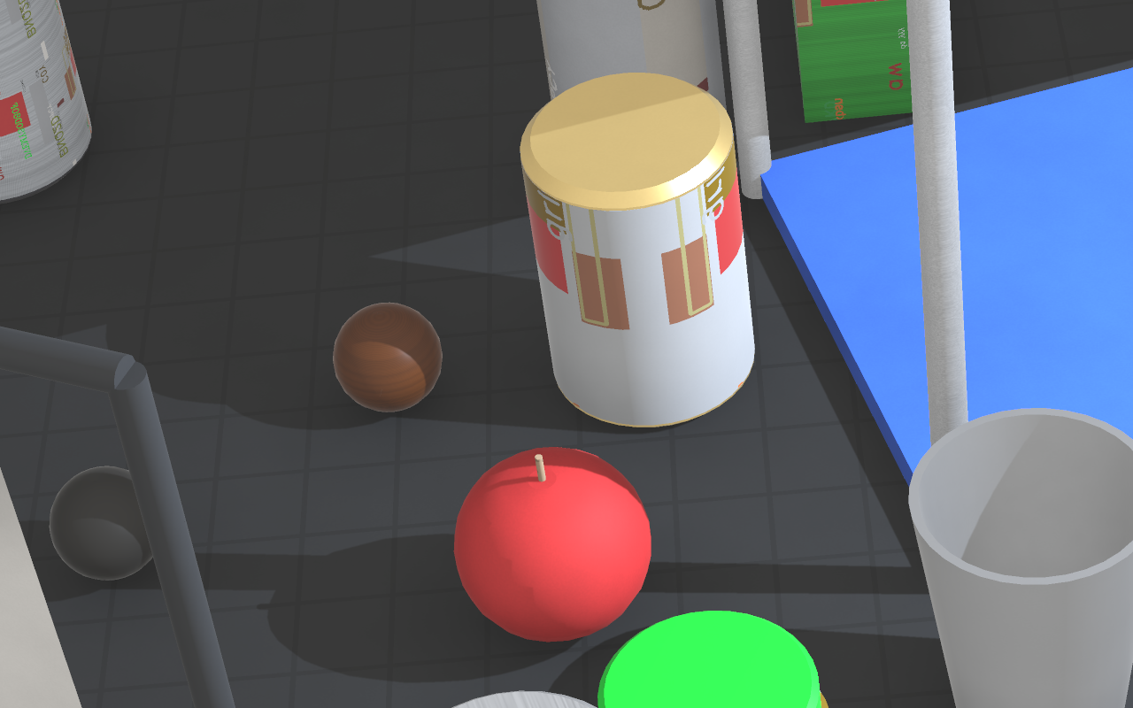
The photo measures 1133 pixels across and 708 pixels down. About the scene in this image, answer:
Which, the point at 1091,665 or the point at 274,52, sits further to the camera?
the point at 274,52

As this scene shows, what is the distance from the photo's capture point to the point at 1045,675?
103.4 cm

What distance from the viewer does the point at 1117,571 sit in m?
1.006

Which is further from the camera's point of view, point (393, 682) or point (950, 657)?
point (393, 682)

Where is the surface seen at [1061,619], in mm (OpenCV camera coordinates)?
(149, 80, 1013)

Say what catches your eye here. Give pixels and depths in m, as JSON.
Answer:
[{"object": "can", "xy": [640, 248], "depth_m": 1.148}]

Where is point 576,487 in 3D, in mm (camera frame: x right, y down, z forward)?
(3, 44, 1106)

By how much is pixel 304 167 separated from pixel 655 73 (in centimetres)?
17.4

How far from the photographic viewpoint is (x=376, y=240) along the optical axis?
1.306 meters

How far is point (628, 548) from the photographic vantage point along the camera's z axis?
1.107 meters

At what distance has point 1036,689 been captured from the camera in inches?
40.93

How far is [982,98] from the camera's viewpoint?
1.329 meters

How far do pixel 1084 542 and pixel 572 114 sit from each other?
23.8 cm

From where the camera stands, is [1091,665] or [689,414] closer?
[1091,665]

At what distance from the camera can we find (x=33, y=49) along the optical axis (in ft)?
4.301

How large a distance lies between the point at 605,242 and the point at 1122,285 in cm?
20.2

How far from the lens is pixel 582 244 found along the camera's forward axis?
3.782 feet

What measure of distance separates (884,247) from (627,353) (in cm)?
12.6
